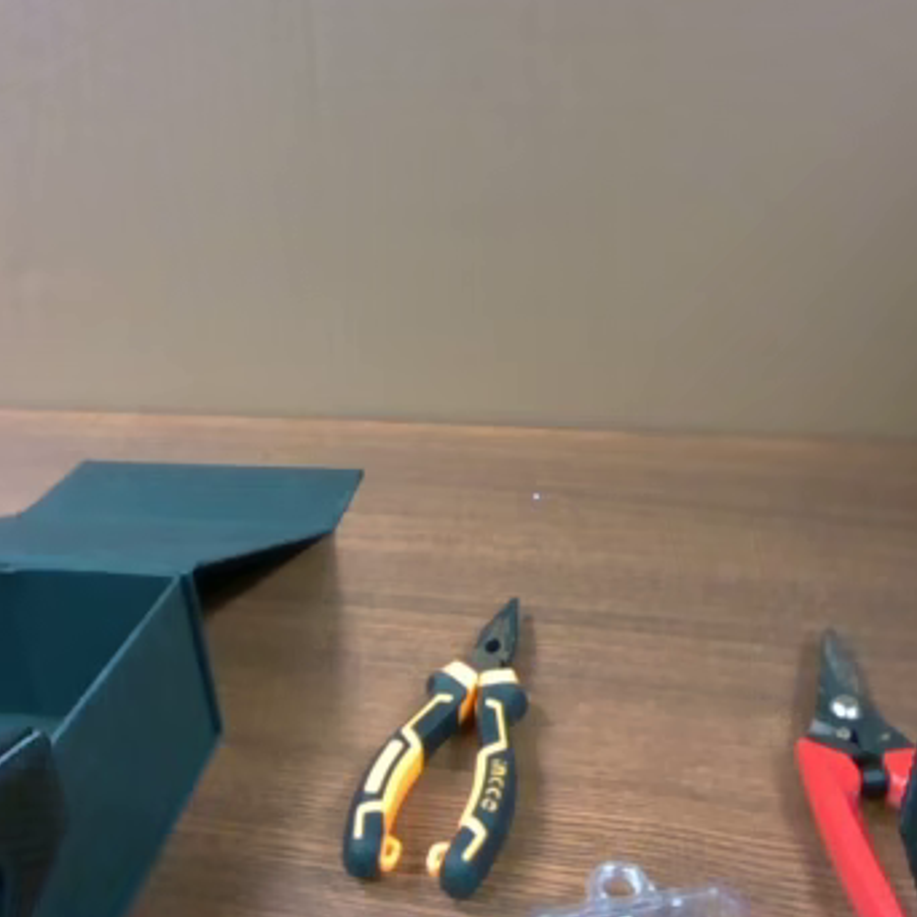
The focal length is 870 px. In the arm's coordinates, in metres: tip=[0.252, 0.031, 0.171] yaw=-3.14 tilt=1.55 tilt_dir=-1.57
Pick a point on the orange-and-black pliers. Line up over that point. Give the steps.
Orange-and-black pliers: pixel (473, 687)
Going straight down, the gripper lands: below the image
Gap right in the image ≈ -0.012 m
Gap up in the image ≈ 0.214 m
Image right, in the arm's axes = (cos(yaw), sin(yaw)) = (cos(-3.14), sin(-3.14)) = (-1.000, -0.002)
Image up, in the arm's axes = (-sin(yaw), cos(yaw)) = (0.002, -1.000)
Move = gap right × image right + gap up × image up = -0.012 × (-1.000, -0.002) + 0.214 × (0.002, -1.000) = (0.012, -0.214) m
Target = tip + move = (0.252, 0.031) + (0.012, -0.214) = (0.264, -0.183) m
Length of the move = √(0.012² + (-0.214)²) = 0.214 m
Already lined up (within 0.02 m)? 0.214 ≥ 0.02, so no
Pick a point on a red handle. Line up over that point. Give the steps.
Red handle: pixel (829, 770)
Going straight down, the gripper lands: below the image
Gap right in the image ≈ 0.121 m
Gap up in the image ≈ 0.168 m
Image right, in the arm's axes = (cos(yaw), sin(yaw)) = (cos(-3.14), sin(-3.14)) = (-1.000, -0.002)
Image up, in the arm's axes = (-sin(yaw), cos(yaw)) = (0.002, -1.000)
Move = gap right × image right + gap up × image up = 0.121 × (-1.000, -0.002) + 0.168 × (0.002, -1.000) = (-0.121, -0.168) m
Target = tip + move = (0.252, 0.031) + (-0.121, -0.168) = (0.131, -0.137) m
Length of the move = √((-0.121)² + (-0.168)²) = 0.207 m
Already lined up (within 0.02 m)? 0.207 ≥ 0.02, so no
